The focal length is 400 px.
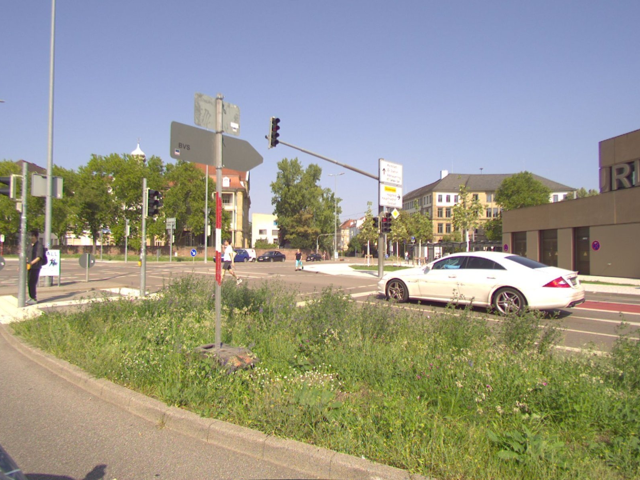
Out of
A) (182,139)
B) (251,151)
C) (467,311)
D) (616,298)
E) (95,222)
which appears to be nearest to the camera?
(182,139)

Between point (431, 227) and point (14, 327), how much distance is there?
93.0 ft

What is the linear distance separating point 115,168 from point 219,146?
7303 cm

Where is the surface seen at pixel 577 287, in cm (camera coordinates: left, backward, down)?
(-519, -843, 94)

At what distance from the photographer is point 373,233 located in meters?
37.5

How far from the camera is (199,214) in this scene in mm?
71821

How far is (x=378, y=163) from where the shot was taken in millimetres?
21319

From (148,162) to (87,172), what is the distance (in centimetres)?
1073

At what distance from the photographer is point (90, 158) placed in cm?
7052

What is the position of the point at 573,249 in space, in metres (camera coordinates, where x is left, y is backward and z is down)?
(-15.59, -25.63, 0.53)

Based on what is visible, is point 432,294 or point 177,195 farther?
point 177,195

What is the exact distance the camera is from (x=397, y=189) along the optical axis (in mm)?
22011

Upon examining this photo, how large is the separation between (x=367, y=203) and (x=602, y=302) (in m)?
27.0

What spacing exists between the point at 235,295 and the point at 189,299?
0.84 metres

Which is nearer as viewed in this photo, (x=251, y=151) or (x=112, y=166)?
(x=251, y=151)

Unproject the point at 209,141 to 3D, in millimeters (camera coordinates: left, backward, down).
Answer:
(1140, -4043, -986)

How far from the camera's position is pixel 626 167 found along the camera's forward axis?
22019 mm

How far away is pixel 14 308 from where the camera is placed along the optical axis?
928 centimetres

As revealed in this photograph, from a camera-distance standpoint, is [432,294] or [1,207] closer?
[432,294]

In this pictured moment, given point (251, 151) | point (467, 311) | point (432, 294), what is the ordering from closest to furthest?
point (251, 151) < point (467, 311) < point (432, 294)

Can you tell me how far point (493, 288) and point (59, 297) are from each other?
39.1ft

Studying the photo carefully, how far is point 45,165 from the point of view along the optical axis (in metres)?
13.3

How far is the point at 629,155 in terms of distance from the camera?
21.9 meters
